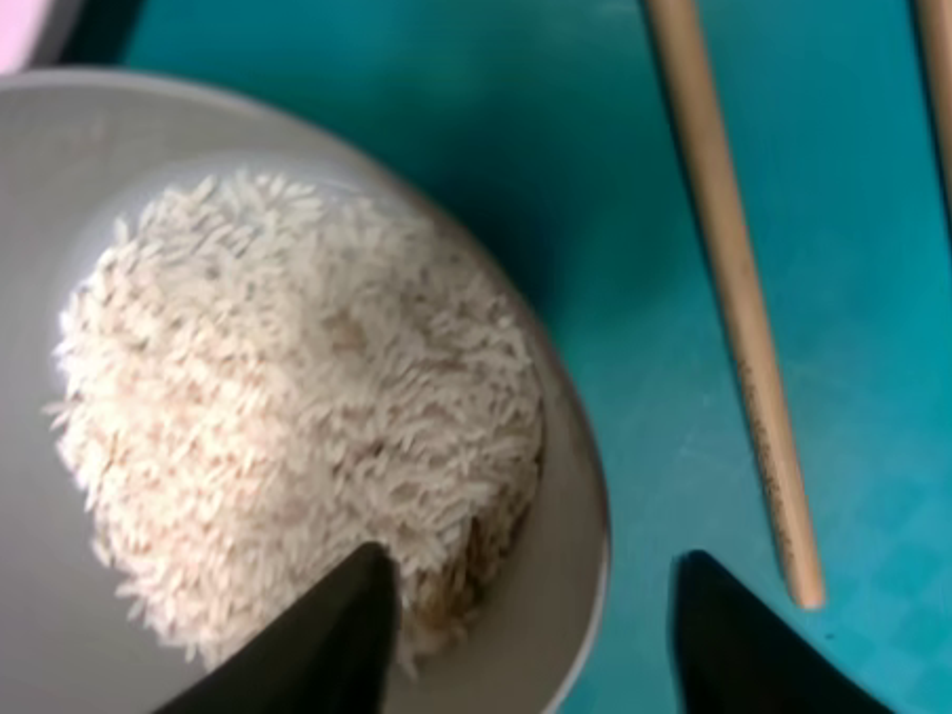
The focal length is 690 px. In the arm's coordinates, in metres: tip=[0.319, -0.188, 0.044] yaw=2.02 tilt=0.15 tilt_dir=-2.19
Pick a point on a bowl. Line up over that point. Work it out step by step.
Bowl: at (9, 163)
Going straight down, the gripper lands at: (543, 498)
Gap right in the image ≈ -0.070 m
Gap up in the image ≈ 0.056 m
Image right, in the arm's axes = (cos(yaw), sin(yaw)) = (cos(2.02), sin(2.02)) = (-0.434, 0.901)
Image up, in the arm's axes = (-sin(yaw), cos(yaw)) = (-0.901, -0.434)
Move = gap right * image right + gap up * image up = -0.070 * (-0.434, 0.901) + 0.056 * (-0.901, -0.434) = (-0.020, -0.087) m
Target = tip + move = (0.319, -0.188) + (-0.020, -0.087) = (0.299, -0.275) m
Length of the move = sqrt((-0.020)^2 + (-0.087)^2) = 0.089 m
Already lined up (within 0.02 m)? 0.089 >= 0.02, so no
